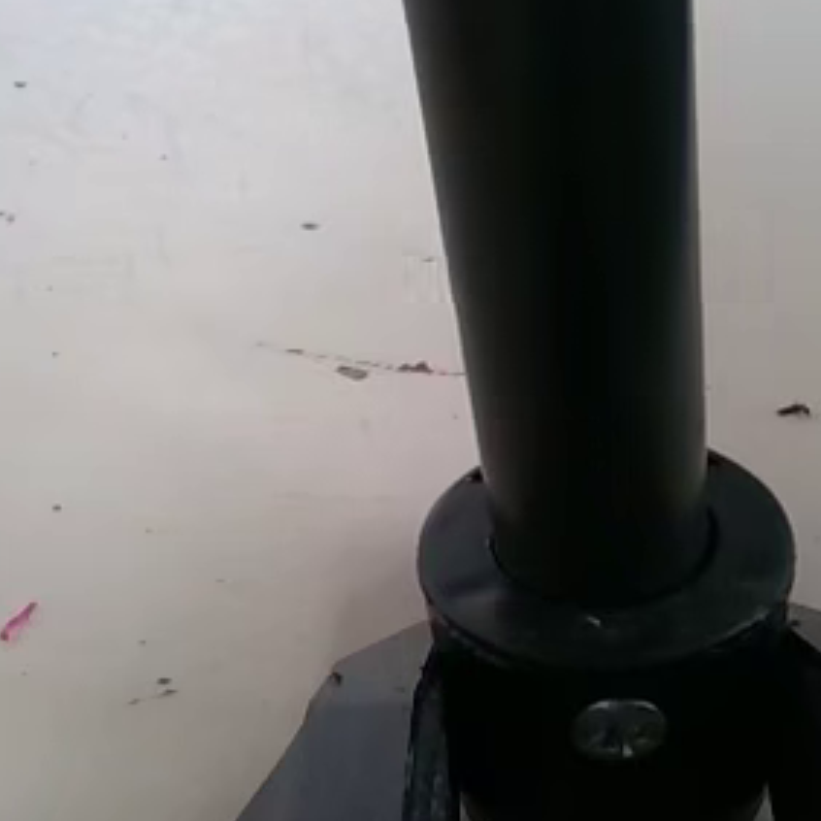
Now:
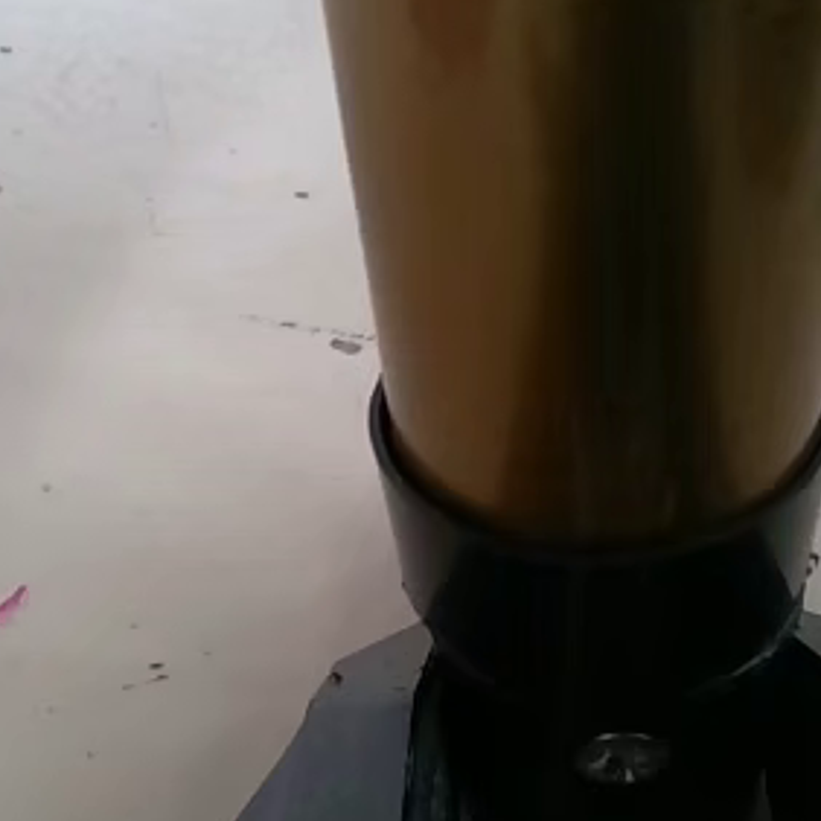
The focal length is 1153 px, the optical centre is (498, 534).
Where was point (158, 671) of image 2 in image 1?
[166, 686]
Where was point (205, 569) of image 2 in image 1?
[212, 586]
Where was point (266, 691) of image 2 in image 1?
[272, 705]
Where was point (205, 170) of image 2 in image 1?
[214, 201]
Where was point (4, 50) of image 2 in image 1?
[18, 85]
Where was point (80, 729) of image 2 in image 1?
[88, 741]
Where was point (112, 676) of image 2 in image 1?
[120, 690]
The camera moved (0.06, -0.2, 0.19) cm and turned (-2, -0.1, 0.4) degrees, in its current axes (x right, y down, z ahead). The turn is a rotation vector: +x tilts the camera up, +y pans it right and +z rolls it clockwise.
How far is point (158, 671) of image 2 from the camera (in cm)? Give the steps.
Match in image 1: (166, 686)
Lens distortion: small
With the camera's turn undone = (166, 686) rotated by (2, 0.1, -0.4) degrees = (170, 647)
Parallax in y = 647 - 671 = -24 px
Pixels from centre = 647 - 534 = 113 px
Depth = (focal length * move down - pixels from centre * move ahead) / parallax = (1153 * (-0.2) - 113 * 0.19) / (-24) = (-230.6 - 21.47) / (-24) = -252.07 / (-24) = 10.5 cm
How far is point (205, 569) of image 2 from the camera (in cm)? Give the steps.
Match in image 1: (212, 586)
Lens distortion: small
With the camera's turn undone = (212, 586) rotated by (2, 0.1, -0.4) degrees = (215, 548)
Parallax in y = 548 - 569 = -21 px
Pixels from centre = 548 - 534 = 14 px
Depth = (focal length * move down - pixels from centre * move ahead) / parallax = (1153 * (-0.2) - 14 * 0.19) / (-21) = (-230.6 - 2.66) / (-21) = -233.26 / (-21) = 11.1 cm
